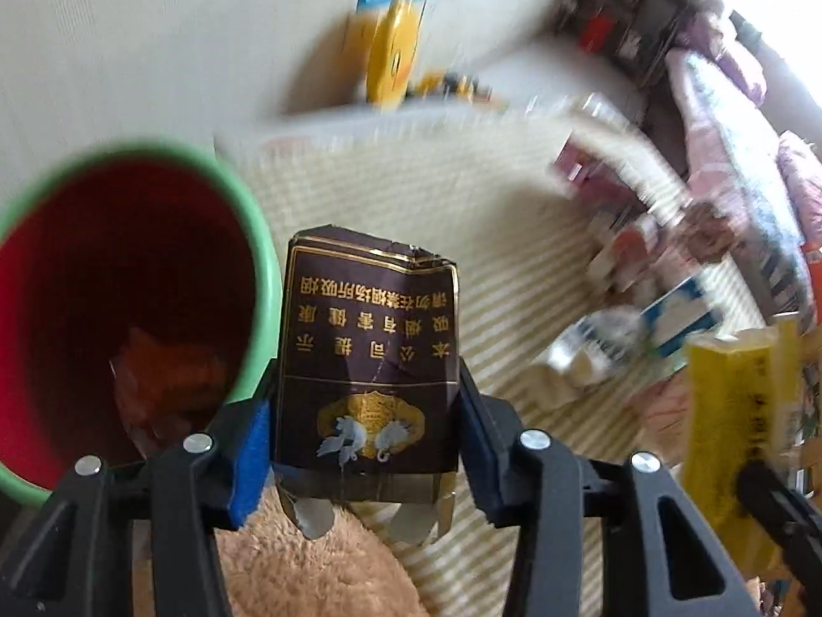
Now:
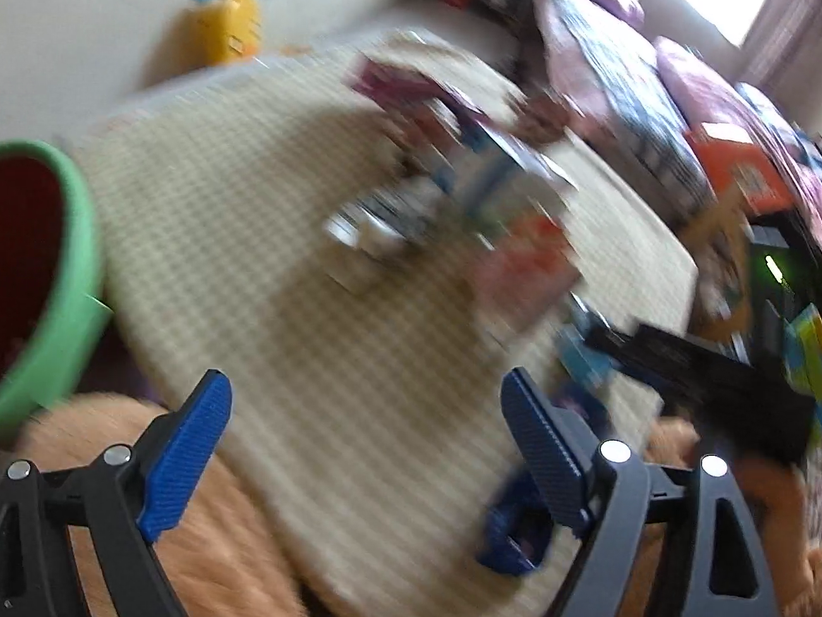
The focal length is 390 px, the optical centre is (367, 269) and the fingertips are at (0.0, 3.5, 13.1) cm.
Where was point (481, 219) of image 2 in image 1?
[667, 357]
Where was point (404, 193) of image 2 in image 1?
[611, 322]
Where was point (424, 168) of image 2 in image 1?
[625, 292]
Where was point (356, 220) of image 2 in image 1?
[570, 344]
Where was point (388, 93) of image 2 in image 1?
[593, 191]
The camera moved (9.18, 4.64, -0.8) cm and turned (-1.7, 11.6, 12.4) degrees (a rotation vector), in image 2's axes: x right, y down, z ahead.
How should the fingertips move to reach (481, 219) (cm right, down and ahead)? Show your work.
In image 1: (667, 357)
Lens distortion: too large to triangulate
Depth by eye ≈ 25.1 cm
Right of the camera ≈ 7.6 cm
Down from the camera ≈ -3.3 cm
From the fingertips = (right, down, depth) − fingertips = (7.6, -3.3, 25.1) − (0.0, 3.5, 13.1) = (7.6, -6.8, 12.0) cm
Is that point where the fingertips would close? no
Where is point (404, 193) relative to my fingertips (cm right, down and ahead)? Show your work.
In image 1: (611, 322)
Lens distortion: too large to triangulate
Depth by eye ≈ 26.7 cm
Right of the camera = (x − centre x) × depth ÷ focal length = (404 − 367) × 26.7 ÷ 390 = 2.5 cm
Down from the camera = (y − centre y) × depth ÷ focal length = (193 − 269) × 26.7 ÷ 390 = -5.2 cm
From the fingertips = (right, down, depth) − fingertips = (2.5, -5.2, 26.7) − (0.0, 3.5, 13.1) = (2.5, -8.7, 13.6) cm
Is that point where the fingertips would close? no
